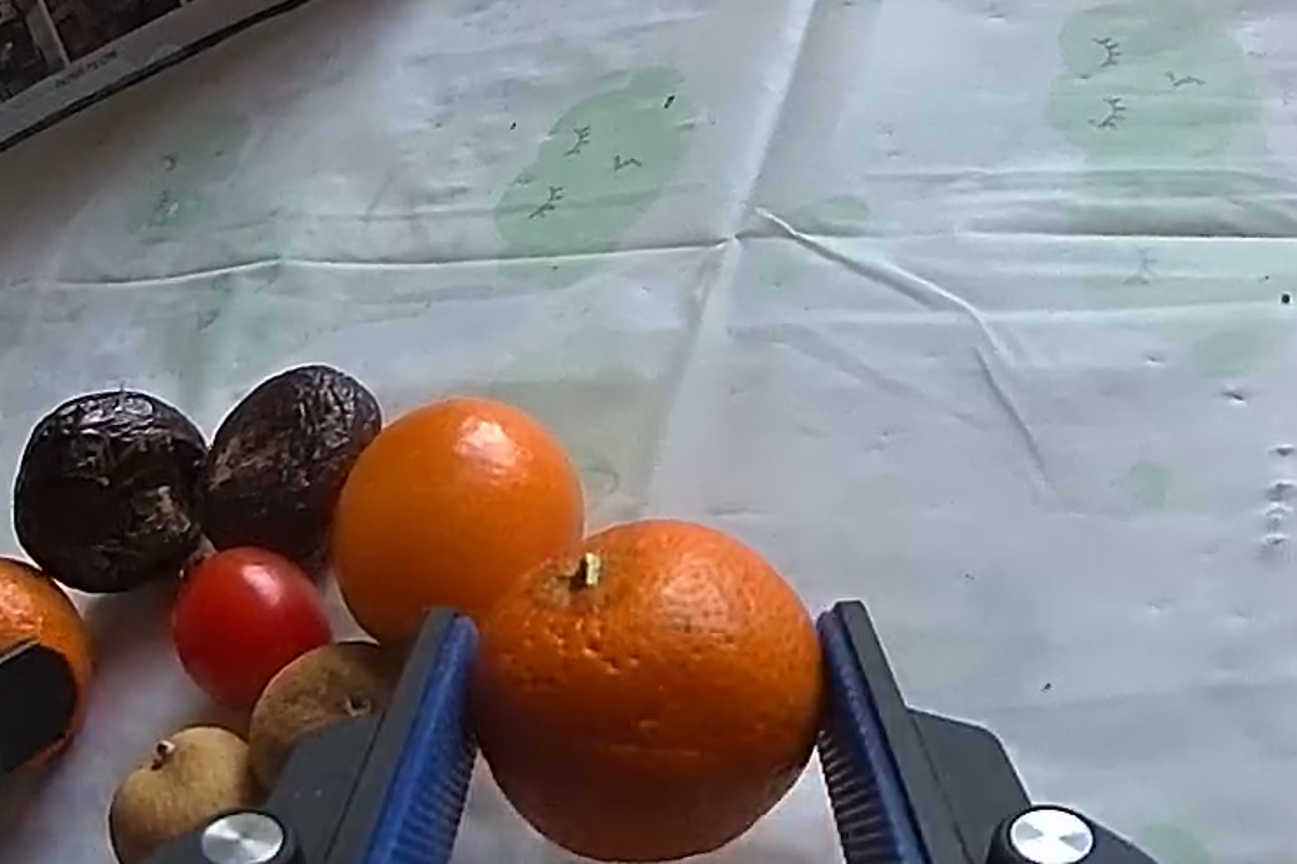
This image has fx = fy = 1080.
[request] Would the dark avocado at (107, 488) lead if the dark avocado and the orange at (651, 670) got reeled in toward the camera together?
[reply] no
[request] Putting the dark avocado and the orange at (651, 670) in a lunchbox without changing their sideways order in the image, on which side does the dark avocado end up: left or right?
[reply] left
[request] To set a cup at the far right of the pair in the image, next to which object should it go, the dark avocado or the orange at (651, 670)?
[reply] the orange
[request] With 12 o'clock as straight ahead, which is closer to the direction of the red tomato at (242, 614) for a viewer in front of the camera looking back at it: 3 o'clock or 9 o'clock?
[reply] 3 o'clock
